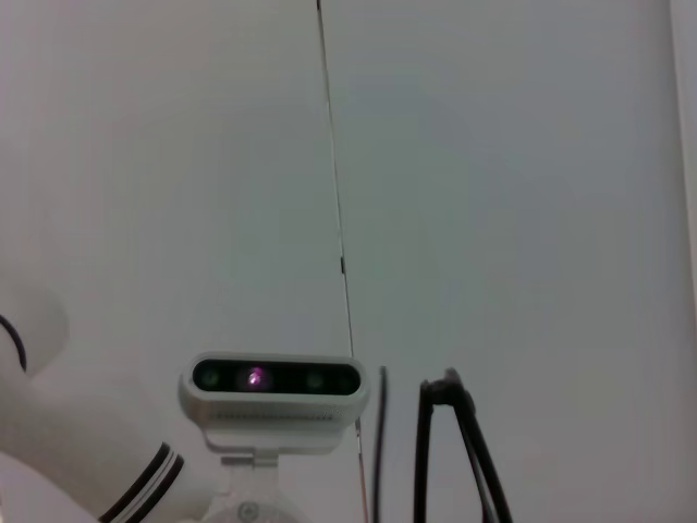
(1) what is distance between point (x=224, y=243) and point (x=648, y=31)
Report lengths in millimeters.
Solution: Around 527 mm.
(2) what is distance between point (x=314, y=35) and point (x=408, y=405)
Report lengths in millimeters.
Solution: Around 414 mm.
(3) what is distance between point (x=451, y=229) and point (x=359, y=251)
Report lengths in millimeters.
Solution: Around 104 mm.
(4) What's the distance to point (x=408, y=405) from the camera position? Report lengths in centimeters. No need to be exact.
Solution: Around 73 cm.
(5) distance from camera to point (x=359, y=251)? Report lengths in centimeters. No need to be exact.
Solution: Around 72 cm.
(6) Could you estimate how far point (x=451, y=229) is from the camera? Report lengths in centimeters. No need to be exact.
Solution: Around 73 cm.
